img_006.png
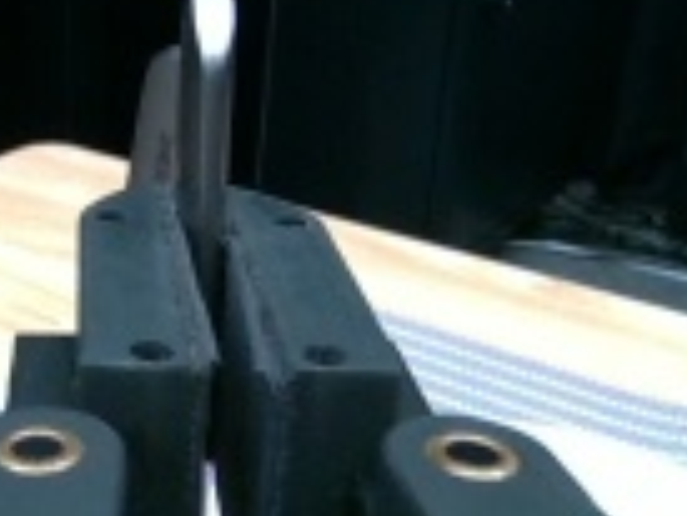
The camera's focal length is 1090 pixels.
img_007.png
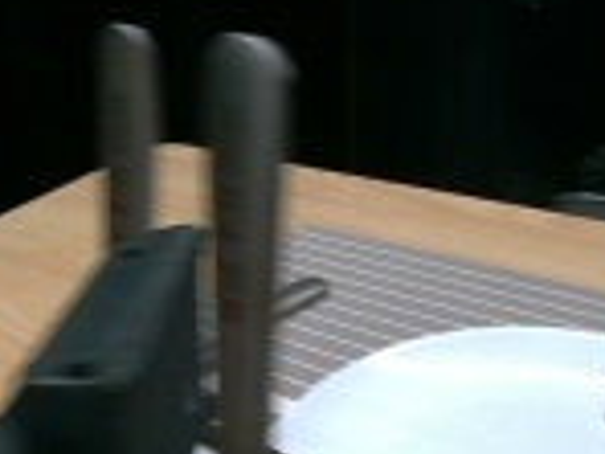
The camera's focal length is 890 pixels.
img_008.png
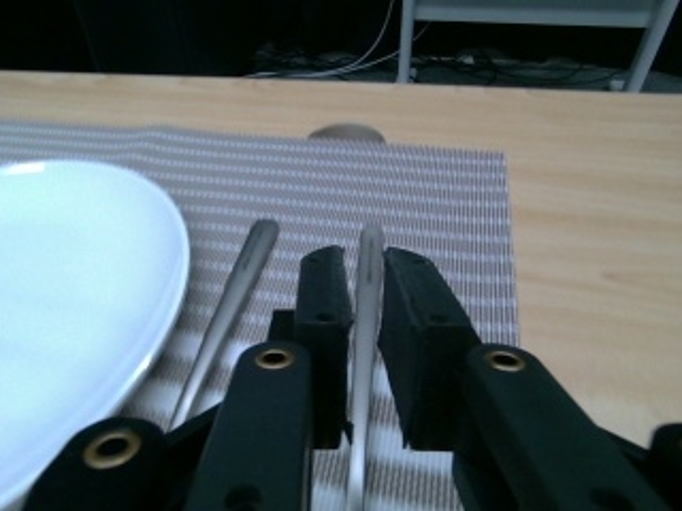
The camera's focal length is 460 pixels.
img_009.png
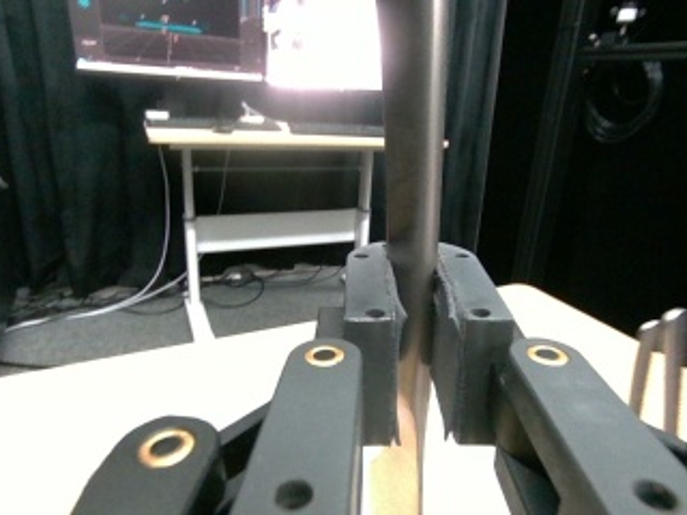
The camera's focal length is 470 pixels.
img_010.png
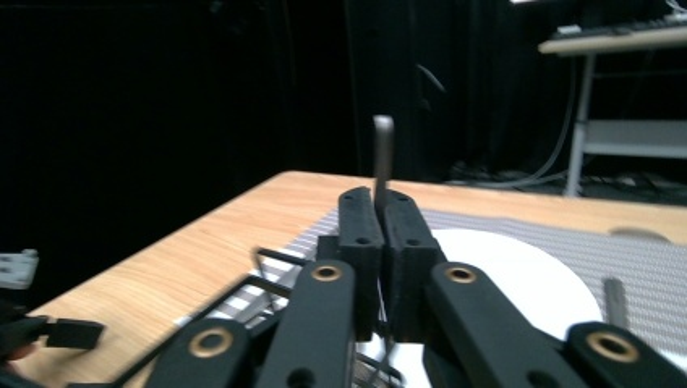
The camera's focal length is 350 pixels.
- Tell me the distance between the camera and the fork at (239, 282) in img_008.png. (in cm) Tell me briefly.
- Estimated at 20 cm.
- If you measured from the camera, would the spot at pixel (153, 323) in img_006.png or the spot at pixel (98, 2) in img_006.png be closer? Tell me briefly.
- I'd say the spot at pixel (153, 323) in img_006.png.
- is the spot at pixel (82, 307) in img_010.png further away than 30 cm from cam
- Yes.
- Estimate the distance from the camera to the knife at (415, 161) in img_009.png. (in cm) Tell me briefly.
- 8 cm or so.
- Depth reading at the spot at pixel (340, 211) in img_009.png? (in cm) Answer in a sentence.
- The camera is 204 cm from the spot at pixel (340, 211) in img_009.png.
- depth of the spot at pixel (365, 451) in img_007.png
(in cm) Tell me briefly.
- Approximately 34 cm.
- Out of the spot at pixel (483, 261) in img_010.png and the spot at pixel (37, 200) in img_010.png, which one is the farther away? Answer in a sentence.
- The farther one is the spot at pixel (37, 200) in img_010.png.
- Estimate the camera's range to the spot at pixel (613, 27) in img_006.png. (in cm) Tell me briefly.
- Its depth is about 208 cm.
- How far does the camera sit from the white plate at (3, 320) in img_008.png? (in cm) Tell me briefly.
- Roughly 19 cm from the viewpoint.
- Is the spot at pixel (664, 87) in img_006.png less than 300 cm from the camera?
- Yes.
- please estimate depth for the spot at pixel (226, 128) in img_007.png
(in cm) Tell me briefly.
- The depth is 12 cm.
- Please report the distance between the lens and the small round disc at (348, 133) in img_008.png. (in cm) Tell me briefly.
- Somewhere near 29 cm.
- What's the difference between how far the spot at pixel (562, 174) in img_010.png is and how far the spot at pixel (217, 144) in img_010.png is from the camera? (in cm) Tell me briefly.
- Roughly 38 cm.
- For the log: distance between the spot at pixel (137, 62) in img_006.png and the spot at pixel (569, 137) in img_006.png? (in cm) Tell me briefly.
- I get 87 cm.
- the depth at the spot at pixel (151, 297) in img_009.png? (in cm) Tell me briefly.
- Maybe 194 cm.
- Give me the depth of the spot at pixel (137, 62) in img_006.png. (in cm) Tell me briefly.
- I'd say 156 cm.
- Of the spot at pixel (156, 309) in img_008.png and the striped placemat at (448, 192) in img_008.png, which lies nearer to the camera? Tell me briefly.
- The spot at pixel (156, 309) in img_008.png is closest.
